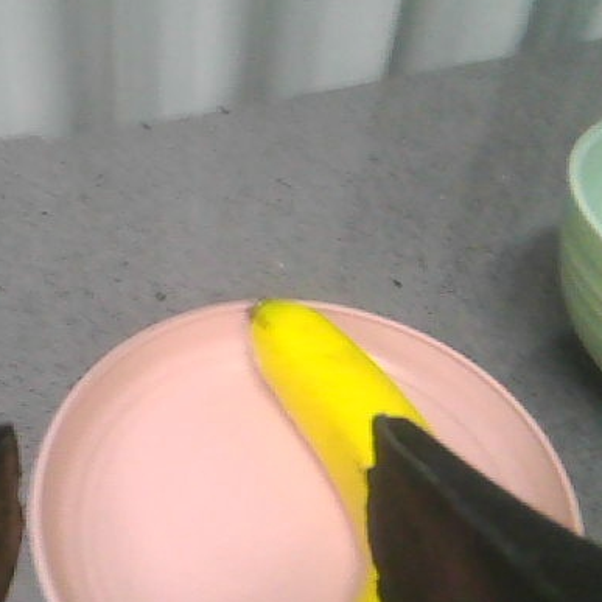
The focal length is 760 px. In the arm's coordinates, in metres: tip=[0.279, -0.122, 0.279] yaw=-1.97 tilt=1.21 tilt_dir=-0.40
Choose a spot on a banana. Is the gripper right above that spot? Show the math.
Banana: at (322, 392)
Where the gripper would land: below the image
Offset right in the image ≈ 0.060 m
Offset up in the image ≈ 0.138 m
Image right, in the arm's axes = (cos(yaw), sin(yaw)) = (cos(-1.97), sin(-1.97)) = (-0.389, -0.921)
Image up, in the arm's axes = (-sin(yaw), cos(yaw)) = (0.921, -0.389)
Move = offset right * image right + offset up * image up = 0.060 * (-0.389, -0.921) + 0.138 * (0.921, -0.389) = (0.104, -0.109) m
Target = tip + move = (0.279, -0.122) + (0.104, -0.109) = (0.383, -0.231) m
Length of the move = sqrt(0.104^2 + (-0.109)^2) = 0.151 m
Lined up (within 0.02 m)? 0.151 >= 0.02, so no
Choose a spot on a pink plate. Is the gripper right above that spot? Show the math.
Pink plate: at (178, 511)
Where the gripper would land: below the image
Offset right in the image ≈ 0.005 m
Offset up in the image ≈ 0.107 m
Image right, in the arm's axes = (cos(yaw), sin(yaw)) = (cos(-1.97), sin(-1.97)) = (-0.389, -0.921)
Image up, in the arm's axes = (-sin(yaw), cos(yaw)) = (0.921, -0.389)
Move = offset right * image right + offset up * image up = 0.005 * (-0.389, -0.921) + 0.107 * (0.921, -0.389) = (0.097, -0.046) m
Target = tip + move = (0.279, -0.122) + (0.097, -0.046) = (0.376, -0.168) m
Length of the move = sqrt(0.097^2 + (-0.046)^2) = 0.107 m
Lined up (within 0.02 m)? 0.107 >= 0.02, so no
